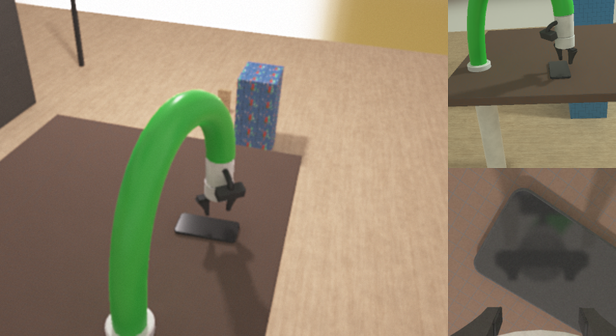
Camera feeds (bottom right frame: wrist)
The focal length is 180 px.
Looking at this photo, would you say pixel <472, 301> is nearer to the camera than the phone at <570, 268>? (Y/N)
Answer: N
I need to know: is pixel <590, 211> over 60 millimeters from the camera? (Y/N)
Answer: Y
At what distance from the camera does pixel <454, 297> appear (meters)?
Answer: Around 0.151 meters.
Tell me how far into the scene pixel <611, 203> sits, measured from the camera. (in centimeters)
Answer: Approximately 12.6 centimeters.
